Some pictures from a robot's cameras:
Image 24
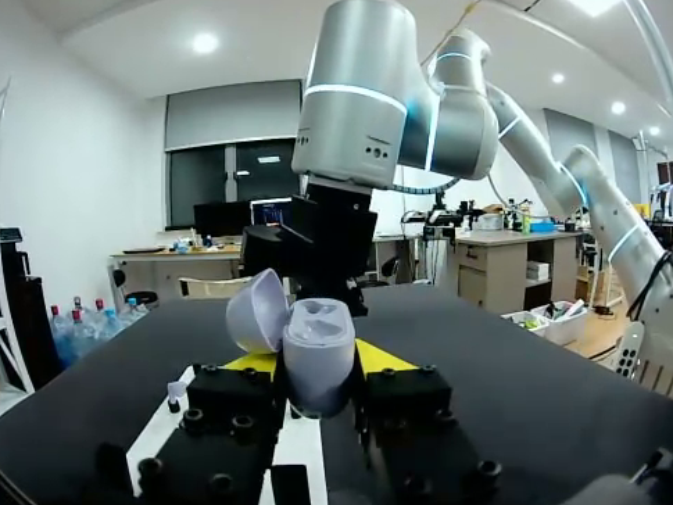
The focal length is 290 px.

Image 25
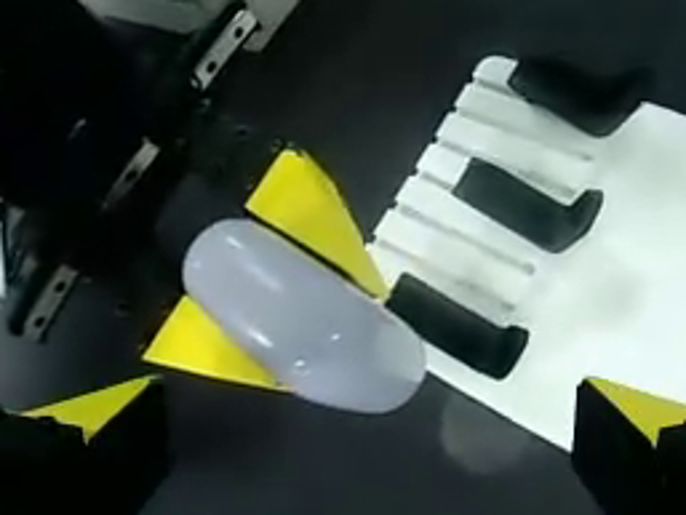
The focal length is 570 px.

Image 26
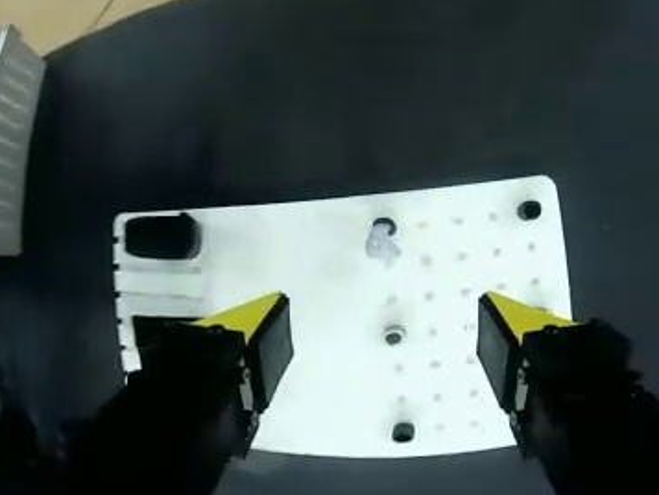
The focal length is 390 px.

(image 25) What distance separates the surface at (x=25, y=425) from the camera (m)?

0.07 m

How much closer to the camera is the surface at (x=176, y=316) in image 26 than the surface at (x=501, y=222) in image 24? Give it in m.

2.11 m

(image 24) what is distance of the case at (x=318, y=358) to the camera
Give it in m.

0.09 m

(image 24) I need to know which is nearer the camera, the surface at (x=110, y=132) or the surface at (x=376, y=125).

The surface at (x=376, y=125)

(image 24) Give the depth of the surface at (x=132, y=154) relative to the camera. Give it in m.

2.40 m

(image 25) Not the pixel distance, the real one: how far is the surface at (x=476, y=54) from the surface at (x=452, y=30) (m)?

0.03 m

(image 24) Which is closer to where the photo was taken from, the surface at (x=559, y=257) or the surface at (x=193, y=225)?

The surface at (x=559, y=257)

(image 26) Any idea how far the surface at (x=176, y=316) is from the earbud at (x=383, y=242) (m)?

0.15 m

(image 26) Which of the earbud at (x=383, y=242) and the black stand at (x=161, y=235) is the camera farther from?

The black stand

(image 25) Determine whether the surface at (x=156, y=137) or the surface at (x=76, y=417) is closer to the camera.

The surface at (x=76, y=417)

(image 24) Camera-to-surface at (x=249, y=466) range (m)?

0.05 m

